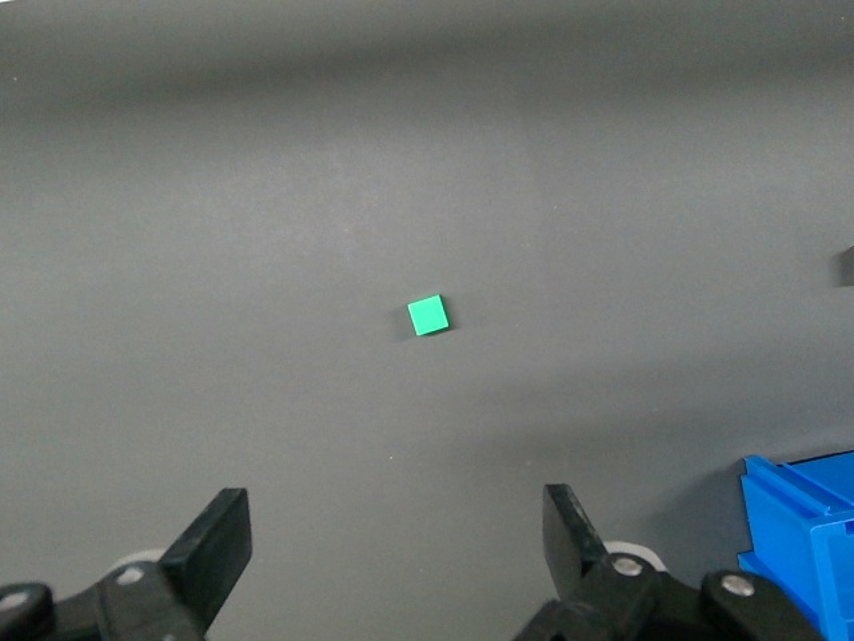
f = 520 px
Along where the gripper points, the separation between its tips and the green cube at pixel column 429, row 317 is 396mm.
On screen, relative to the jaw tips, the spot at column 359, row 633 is lower.
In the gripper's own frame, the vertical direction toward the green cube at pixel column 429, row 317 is up.
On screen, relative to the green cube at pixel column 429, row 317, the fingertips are lower.
